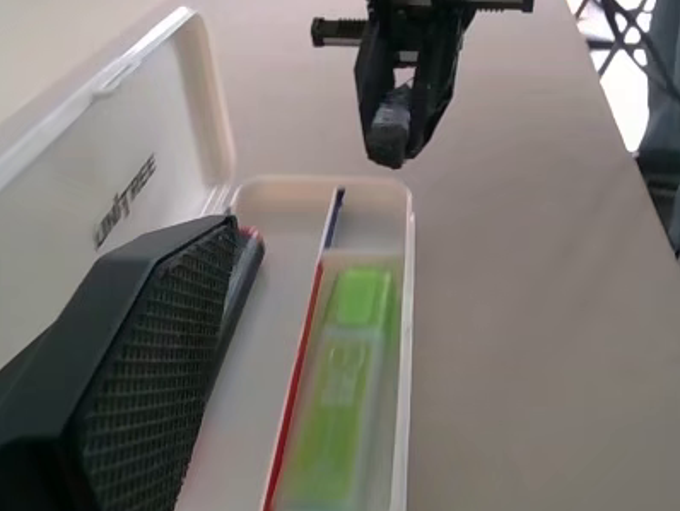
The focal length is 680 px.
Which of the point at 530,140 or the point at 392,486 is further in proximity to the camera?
the point at 530,140

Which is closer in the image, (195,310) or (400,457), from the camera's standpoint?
(195,310)

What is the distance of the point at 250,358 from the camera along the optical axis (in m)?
0.263

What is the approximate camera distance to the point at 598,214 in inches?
13.09

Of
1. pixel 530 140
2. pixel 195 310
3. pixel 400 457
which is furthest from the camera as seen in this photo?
pixel 530 140

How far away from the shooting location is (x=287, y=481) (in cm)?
20.8

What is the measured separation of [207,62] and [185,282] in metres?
0.246

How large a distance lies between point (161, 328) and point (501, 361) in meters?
0.191

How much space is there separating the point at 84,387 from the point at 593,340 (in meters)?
0.228

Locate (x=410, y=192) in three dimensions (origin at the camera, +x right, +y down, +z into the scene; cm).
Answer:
(3.7, -3.3, 34.9)

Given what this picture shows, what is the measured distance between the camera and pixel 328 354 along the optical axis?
0.251 m

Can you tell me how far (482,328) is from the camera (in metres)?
0.264

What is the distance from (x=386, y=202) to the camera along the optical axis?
0.340m

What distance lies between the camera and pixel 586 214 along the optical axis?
33.3cm

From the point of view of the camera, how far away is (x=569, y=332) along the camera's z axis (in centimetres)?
26.2

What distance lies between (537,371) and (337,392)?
0.073 m

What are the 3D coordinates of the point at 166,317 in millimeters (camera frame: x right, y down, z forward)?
(-19, 7, 80)

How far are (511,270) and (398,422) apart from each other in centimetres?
10.4

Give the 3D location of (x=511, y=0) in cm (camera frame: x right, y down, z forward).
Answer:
(7.9, -11.7, 29.7)

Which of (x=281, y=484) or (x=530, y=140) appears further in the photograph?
(x=530, y=140)

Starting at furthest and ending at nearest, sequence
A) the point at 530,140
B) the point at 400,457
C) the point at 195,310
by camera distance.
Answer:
the point at 530,140 > the point at 400,457 > the point at 195,310

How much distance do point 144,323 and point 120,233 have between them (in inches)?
7.00

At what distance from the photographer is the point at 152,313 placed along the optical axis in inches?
2.99
